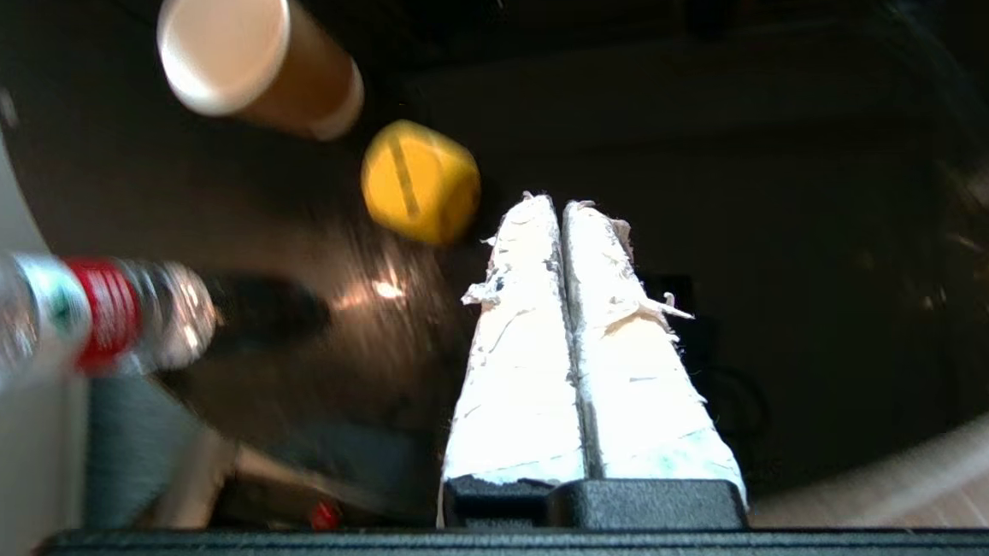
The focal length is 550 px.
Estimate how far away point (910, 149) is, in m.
0.29
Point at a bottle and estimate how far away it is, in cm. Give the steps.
Location: (73, 315)
Opposite edges: (77, 259), (92, 374)
Size in pixels = √((92 − 77)² + (374 − 259)²) = 116 px
Physical size ≈ 6.6 cm
Depth = focal length × physical size ÷ size in pixels = 550 × 6.6 ÷ 116 = 31.3 cm
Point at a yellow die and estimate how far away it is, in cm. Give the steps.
Location: (419, 174)
Opposite edges: (365, 158), (475, 208)
Size in pixels = √((475 − 365)² + (208 − 158)²) = 121 px
Physical size ≈ 7.0 cm
Depth = focal length × physical size ÷ size in pixels = 550 × 7.0 ÷ 121 = 31.8 cm
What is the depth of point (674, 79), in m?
0.33
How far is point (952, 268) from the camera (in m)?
0.28
